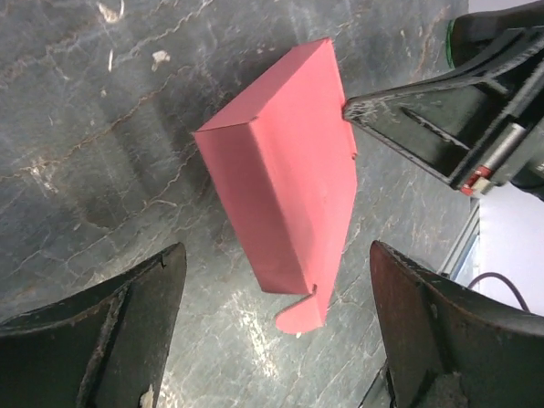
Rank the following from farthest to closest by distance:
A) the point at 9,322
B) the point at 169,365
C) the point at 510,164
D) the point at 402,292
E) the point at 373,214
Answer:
the point at 373,214 → the point at 510,164 → the point at 169,365 → the point at 402,292 → the point at 9,322

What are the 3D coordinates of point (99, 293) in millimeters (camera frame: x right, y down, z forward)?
(-45, 23, 94)

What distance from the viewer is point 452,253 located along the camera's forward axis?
55.2 cm

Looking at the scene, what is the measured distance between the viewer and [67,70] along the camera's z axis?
0.132 meters

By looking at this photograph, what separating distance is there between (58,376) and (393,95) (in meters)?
0.210

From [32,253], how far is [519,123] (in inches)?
9.89

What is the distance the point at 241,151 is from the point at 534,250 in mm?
708

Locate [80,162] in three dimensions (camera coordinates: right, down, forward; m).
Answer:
(-0.074, -0.016, 0.139)

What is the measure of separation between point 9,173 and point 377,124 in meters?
0.188

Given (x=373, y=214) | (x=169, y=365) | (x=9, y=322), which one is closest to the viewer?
(x=9, y=322)

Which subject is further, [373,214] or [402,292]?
[373,214]

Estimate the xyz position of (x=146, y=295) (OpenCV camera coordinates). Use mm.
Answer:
(-37, 27, 106)

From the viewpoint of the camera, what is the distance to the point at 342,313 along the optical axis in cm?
30.9

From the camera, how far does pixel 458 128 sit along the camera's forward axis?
0.216 m

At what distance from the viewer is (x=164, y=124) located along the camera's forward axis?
0.164 m

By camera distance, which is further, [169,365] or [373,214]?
[373,214]

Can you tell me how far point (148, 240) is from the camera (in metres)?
0.164

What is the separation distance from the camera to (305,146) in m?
0.158

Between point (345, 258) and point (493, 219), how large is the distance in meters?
0.499

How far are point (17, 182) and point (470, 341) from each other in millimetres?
143

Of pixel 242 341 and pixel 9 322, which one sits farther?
pixel 242 341

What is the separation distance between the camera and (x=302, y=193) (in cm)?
15.0

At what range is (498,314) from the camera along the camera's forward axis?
74mm
